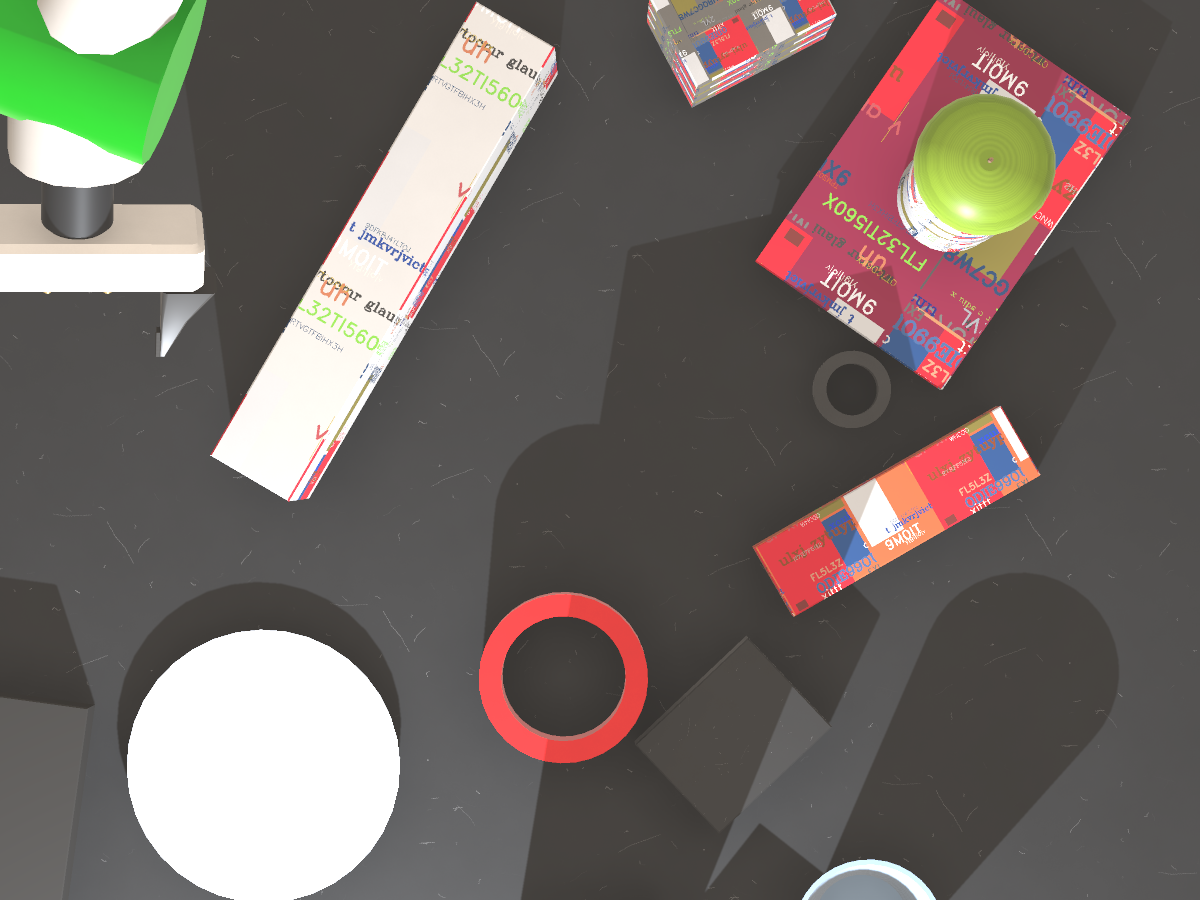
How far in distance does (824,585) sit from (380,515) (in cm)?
27.9

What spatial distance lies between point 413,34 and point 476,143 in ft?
0.699

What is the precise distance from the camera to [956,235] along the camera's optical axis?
8.947ft

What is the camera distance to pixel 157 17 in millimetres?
2577

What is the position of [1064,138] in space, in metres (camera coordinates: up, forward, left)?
(0.191, 2.918, -0.285)

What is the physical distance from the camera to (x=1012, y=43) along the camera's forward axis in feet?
9.573

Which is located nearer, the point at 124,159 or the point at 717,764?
the point at 124,159

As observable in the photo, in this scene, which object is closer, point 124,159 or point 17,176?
point 124,159

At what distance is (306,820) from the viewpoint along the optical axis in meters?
2.934

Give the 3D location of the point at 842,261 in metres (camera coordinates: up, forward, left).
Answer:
(0.116, 2.918, -0.149)

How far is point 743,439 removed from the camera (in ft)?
9.640

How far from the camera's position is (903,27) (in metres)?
2.939

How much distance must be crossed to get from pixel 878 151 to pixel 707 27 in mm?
189

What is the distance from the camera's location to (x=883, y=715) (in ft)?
9.639

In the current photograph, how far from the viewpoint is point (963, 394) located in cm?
293.8

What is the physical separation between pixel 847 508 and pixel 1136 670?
0.692 ft
